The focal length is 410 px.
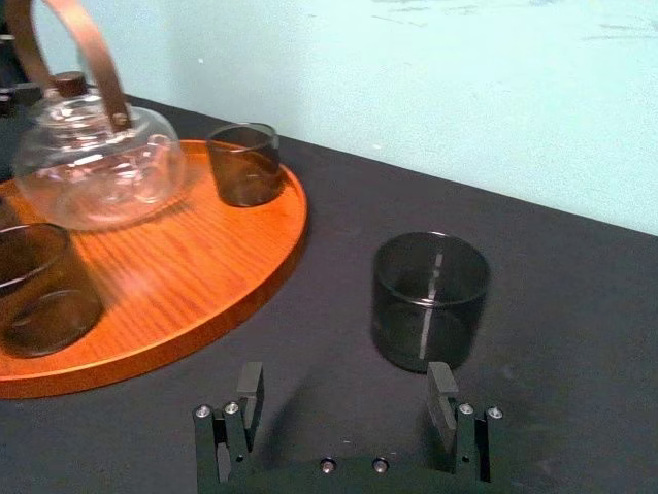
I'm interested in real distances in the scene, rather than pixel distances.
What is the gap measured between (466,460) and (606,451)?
0.381ft

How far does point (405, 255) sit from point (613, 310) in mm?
154

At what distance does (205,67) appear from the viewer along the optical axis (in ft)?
1.96

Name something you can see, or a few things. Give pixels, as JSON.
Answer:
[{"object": "glass", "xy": [430, 300]}]

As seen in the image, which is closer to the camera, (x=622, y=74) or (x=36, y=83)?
(x=622, y=74)

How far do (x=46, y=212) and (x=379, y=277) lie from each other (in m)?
0.30

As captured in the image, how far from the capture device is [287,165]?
0.49 meters

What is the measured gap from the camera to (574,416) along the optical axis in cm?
21.7

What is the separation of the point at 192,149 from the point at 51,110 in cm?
16.7

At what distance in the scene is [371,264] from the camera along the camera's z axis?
0.33m

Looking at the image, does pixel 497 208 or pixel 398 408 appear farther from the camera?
pixel 497 208

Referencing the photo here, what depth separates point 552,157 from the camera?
382mm

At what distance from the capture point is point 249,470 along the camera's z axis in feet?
0.45

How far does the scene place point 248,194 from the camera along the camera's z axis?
1.259 ft

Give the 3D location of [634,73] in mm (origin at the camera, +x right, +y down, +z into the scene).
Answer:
(242, -137, 319)

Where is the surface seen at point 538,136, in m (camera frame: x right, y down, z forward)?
(0.198, -0.104, 0.381)

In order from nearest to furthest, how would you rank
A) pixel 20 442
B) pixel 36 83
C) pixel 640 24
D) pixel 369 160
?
pixel 20 442, pixel 640 24, pixel 36 83, pixel 369 160

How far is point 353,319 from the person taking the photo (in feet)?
0.92
